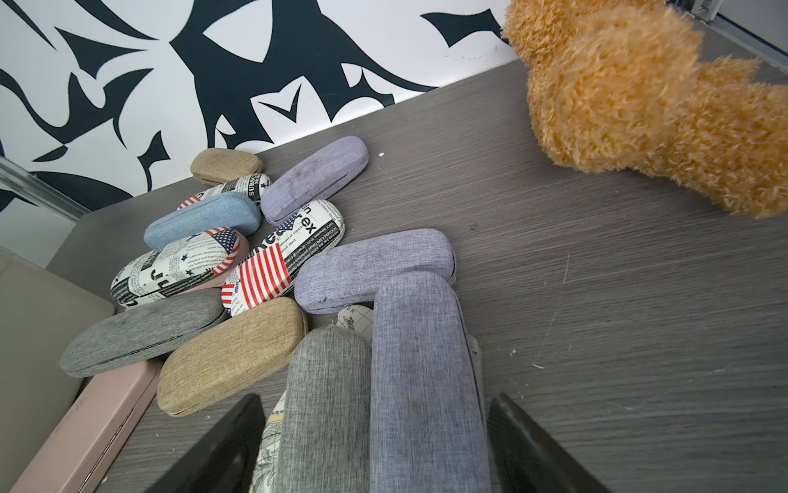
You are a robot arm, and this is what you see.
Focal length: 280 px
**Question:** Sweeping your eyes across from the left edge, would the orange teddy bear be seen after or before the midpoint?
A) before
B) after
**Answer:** B) after

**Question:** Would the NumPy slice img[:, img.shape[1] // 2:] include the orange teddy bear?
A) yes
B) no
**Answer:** A) yes

